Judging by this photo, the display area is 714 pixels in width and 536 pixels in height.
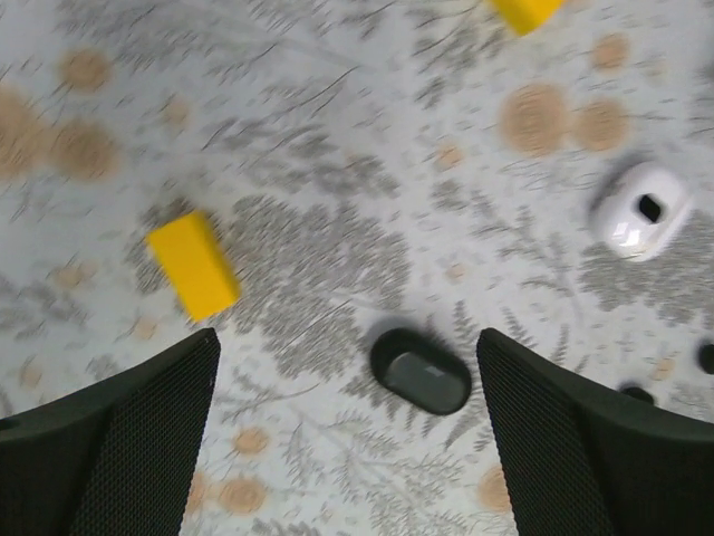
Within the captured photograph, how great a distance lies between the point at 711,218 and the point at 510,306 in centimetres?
13.7

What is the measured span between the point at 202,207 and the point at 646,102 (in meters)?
0.256

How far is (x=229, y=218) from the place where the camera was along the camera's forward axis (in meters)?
0.259

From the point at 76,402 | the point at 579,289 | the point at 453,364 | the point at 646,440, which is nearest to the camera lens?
the point at 646,440

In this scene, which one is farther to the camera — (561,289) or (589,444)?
(561,289)

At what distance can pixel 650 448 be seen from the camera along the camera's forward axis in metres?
0.063

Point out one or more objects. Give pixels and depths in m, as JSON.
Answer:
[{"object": "shut black oval case", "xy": [421, 371], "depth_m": 0.268}, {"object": "white case", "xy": [642, 210], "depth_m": 0.263}]

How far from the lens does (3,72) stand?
9.05 inches

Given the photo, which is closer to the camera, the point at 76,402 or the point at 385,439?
the point at 76,402

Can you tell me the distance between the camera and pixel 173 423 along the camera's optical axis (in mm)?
109

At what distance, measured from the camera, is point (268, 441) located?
293 mm

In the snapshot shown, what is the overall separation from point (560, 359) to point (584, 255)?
0.068m

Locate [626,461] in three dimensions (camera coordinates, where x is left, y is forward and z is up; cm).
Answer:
(-3.9, 6.9, -2.8)

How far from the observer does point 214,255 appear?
0.242m

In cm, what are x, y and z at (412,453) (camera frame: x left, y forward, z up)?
(-3.6, 30.7, -12.0)

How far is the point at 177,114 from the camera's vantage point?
0.244 metres

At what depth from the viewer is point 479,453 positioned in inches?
12.33

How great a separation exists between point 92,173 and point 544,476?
246mm
